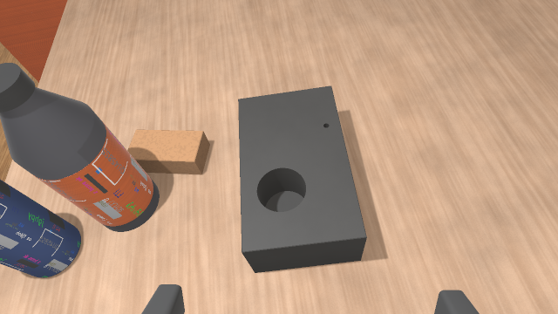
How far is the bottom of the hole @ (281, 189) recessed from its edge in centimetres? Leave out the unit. 4.2
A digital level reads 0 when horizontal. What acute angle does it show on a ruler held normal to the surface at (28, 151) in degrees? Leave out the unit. 28
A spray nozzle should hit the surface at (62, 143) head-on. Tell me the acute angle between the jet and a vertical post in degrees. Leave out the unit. 62
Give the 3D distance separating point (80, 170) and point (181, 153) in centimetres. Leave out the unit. 10.6
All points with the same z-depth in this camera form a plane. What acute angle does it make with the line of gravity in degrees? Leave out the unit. 56
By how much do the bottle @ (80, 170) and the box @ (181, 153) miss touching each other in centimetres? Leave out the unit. 0.4
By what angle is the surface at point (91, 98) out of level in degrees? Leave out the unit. 0
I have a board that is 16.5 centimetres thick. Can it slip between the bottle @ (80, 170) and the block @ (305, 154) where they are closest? no
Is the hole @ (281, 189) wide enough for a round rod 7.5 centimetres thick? no
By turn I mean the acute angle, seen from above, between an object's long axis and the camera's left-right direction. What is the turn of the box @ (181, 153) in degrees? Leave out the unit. 6
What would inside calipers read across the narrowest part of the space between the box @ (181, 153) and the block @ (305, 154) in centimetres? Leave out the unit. 4.4
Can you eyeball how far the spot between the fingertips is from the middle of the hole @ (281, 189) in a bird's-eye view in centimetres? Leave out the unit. 10.6
